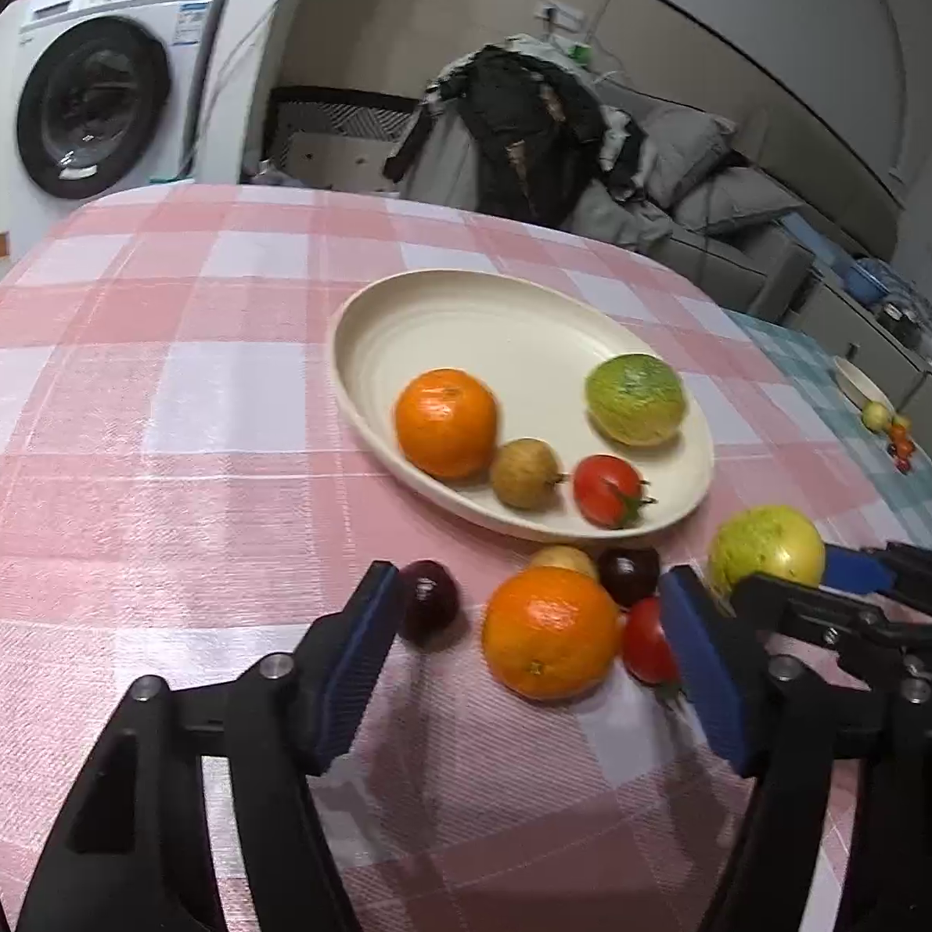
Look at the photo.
What's the distance between the tomato at 649,651 and the yellow-green fruit at 767,553? Answer in centimeters. About 6.3 centimetres apart.
how far between the cream plate at 466,322 and the green fruit at 634,398
Answer in centimeters. Roughly 13.4 centimetres.
Of the yellow-green fruit at 767,553 and the green fruit at 634,398, which one is farther from the camera? The green fruit is more distant.
Measure the width of the green fruit at 634,398 from the image. Answer in centimeters. About 5.8 centimetres, judging by the image.
Which lies at a shorter distance from the camera: the dark plum or the small brown fruit at 524,473? The closer one is the dark plum.
Depth estimate for the pink checked cloth, please. Answer in centimeters. 18.3 centimetres or so.
Give me the depth of the tomato. Answer in centimeters. The camera is 17.5 centimetres from the tomato.
